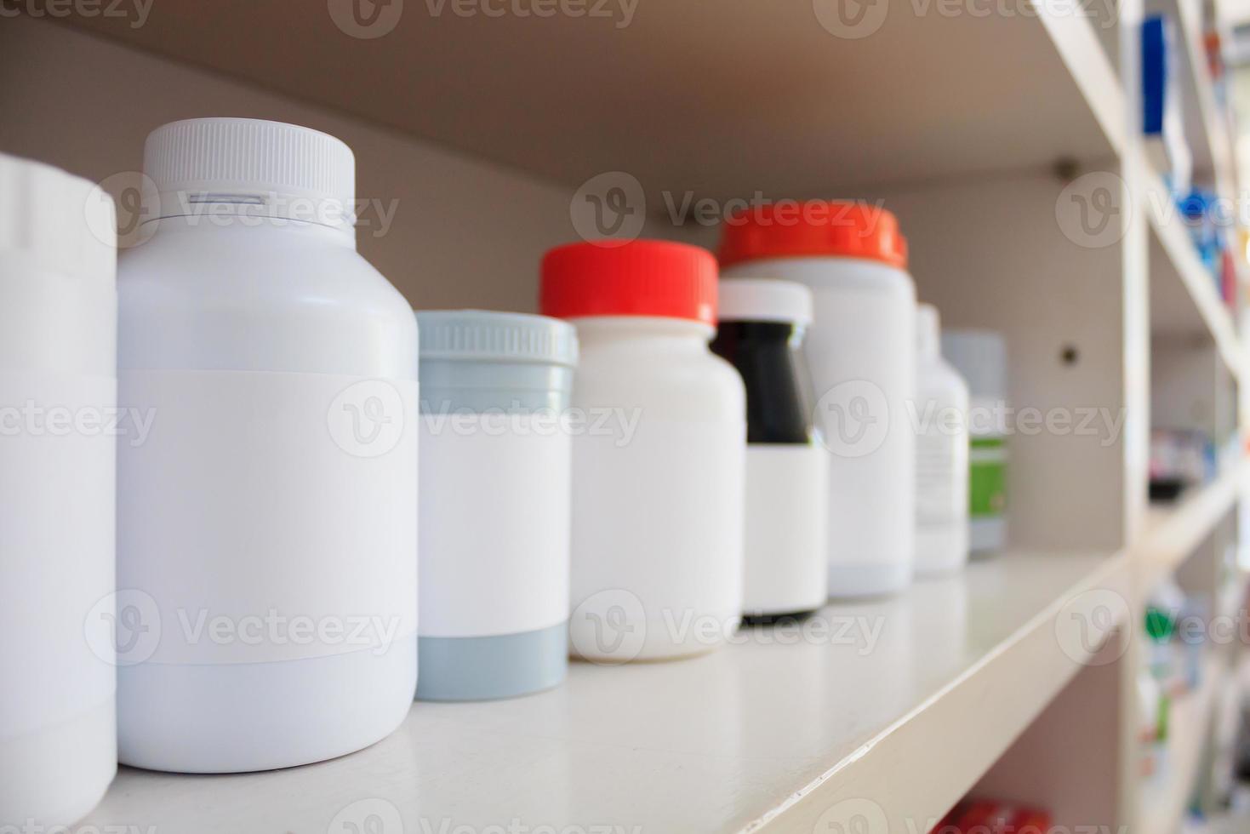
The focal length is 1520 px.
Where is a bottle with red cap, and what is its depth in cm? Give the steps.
Location: (650, 450)
Endpoints: (635, 240), (665, 657)
Apparent size = sqrt((665 - 635)^2 + (657 - 240)^2) = 418 px
Real size ≈ 10.7 cm
Depth = focal length * real size / apparent size = 1520 * 10.7 / 418 = 38.9 cm
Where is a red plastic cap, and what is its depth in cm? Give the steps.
Location: (813, 233)
Endpoints: (722, 233), (905, 240)
Apparent size = sqrt((905 - 722)^2 + (240 - 233)^2) = 183 px
Real size ≈ 6.0 cm
Depth = focal length * real size / apparent size = 1520 * 6.0 / 183 = 49.8 cm
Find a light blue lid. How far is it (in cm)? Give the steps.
Location: (495, 360)
Endpoints: (420, 357), (576, 362)
Apparent size = sqrt((576 - 420)^2 + (362 - 357)^2) = 156 px
Real size ≈ 3.5 cm
Depth = focal length * real size / apparent size = 1520 * 3.5 / 156 = 34.1 cm
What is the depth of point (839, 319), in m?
0.493
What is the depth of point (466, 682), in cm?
34.8
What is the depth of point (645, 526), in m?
0.388
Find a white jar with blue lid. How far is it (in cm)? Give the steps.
Location: (495, 501)
Endpoints: (492, 697), (495, 314)
Apparent size = sqrt((495 - 492)^2 + (697 - 314)^2) = 383 px
Real size ≈ 8.7 cm
Depth = focal length * real size / apparent size = 1520 * 8.7 / 383 = 34.5 cm
